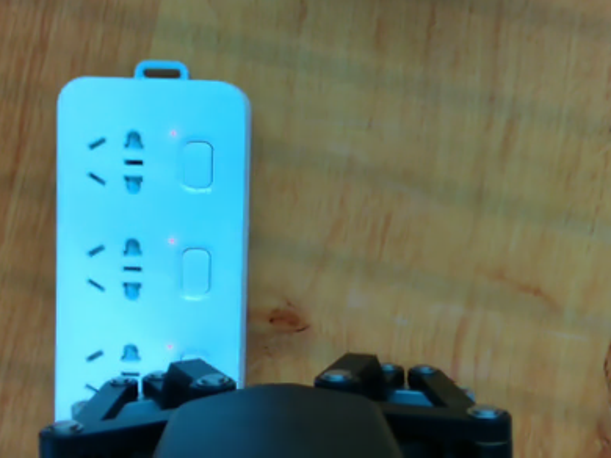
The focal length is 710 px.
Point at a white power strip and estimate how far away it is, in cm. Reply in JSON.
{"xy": [154, 127], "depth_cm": 27.5}
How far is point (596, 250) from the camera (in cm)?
30.1
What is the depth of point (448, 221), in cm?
30.3
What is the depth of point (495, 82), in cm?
29.7
